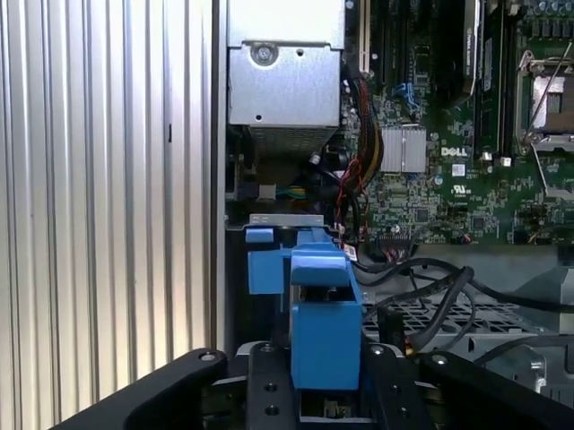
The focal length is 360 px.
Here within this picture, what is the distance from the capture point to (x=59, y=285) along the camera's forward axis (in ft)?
1.159

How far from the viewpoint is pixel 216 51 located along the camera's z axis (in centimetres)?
19.4

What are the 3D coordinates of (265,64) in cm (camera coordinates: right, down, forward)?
(-1.2, -8.7, 19.9)

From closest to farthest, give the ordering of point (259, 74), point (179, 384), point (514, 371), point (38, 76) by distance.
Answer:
point (179, 384) < point (259, 74) < point (514, 371) < point (38, 76)

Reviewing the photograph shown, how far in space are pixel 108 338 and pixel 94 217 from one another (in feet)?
0.406

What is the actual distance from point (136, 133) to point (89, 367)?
0.243m

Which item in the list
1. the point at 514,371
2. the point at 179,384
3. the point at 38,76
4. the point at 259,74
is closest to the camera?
the point at 179,384

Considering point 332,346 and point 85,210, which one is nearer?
point 332,346

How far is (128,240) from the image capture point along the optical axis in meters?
0.359

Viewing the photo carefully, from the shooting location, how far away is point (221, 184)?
195 mm

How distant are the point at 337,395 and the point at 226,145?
154 millimetres

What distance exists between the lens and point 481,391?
0.086m

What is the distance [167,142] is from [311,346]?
30.8 centimetres

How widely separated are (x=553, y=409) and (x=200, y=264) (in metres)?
0.323

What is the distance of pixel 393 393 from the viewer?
0.086m

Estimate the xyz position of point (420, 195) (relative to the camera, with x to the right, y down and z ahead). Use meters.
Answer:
(0.133, -0.024, 0.354)

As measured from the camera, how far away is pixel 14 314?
0.351m

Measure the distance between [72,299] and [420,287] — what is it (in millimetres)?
356

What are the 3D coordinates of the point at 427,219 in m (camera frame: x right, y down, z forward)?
(0.141, -0.001, 0.355)

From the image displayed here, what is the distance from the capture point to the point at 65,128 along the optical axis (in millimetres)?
347

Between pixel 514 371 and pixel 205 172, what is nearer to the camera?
pixel 514 371

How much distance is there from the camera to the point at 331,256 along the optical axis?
4.32 inches

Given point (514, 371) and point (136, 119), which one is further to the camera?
point (136, 119)
